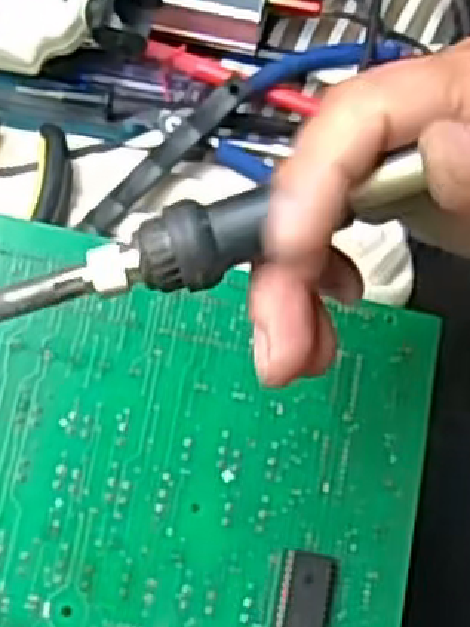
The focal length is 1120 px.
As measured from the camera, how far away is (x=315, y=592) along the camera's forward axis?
1.266 feet

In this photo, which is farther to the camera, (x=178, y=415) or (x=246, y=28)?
(x=246, y=28)

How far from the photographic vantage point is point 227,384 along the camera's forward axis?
0.40 metres

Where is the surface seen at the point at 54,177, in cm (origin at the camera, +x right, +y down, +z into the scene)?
(-7.2, -5.4, 43.9)

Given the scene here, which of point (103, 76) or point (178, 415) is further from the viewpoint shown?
point (103, 76)

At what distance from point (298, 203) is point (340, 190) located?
1.1cm

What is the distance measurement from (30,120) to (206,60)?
8.1cm

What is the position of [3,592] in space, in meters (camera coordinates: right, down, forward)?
(-0.077, 0.092, 0.373)

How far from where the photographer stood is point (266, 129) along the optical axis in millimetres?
478

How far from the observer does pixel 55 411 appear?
390mm

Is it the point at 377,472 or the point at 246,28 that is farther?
the point at 246,28

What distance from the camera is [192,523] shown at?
0.39 meters

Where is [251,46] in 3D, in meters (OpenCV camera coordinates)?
(0.007, -0.116, 0.482)

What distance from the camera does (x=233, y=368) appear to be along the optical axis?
0.41 m

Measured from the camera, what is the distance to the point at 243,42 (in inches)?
18.93

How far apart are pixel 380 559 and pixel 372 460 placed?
0.03m

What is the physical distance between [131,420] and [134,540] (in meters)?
0.04

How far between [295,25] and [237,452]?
0.689 feet

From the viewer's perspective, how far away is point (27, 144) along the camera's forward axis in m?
0.46

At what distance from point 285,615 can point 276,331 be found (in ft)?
0.45

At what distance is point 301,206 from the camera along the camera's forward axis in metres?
0.26
